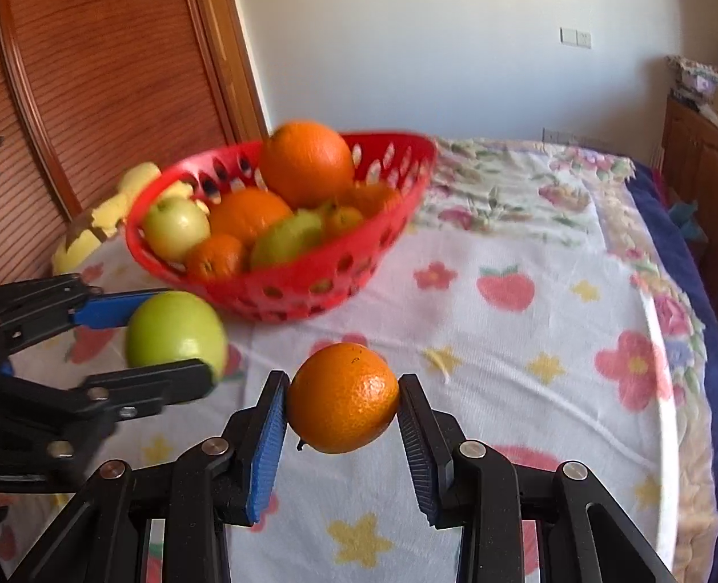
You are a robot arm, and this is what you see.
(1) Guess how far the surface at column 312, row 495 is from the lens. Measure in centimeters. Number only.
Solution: 16.7
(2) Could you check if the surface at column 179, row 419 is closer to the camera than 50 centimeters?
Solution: Yep
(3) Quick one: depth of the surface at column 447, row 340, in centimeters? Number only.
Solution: 23.6
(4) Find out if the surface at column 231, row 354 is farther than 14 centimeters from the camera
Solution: Yep
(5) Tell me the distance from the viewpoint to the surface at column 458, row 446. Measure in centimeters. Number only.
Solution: 7.9
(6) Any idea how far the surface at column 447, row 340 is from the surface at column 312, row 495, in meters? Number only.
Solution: 0.134
